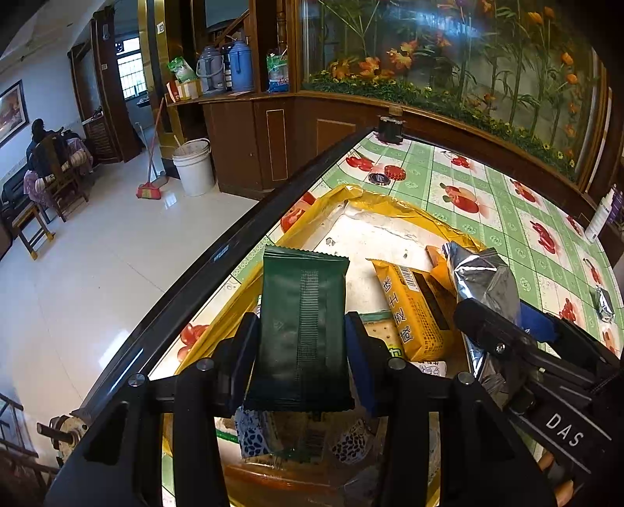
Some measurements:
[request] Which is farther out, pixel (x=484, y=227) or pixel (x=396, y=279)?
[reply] Pixel (x=484, y=227)
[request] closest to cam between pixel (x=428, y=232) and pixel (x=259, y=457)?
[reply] Pixel (x=259, y=457)
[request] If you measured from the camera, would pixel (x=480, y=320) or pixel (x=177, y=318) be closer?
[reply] Pixel (x=480, y=320)
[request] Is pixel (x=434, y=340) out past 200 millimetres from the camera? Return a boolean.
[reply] False
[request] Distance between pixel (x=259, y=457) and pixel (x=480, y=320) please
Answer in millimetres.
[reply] 144 millimetres
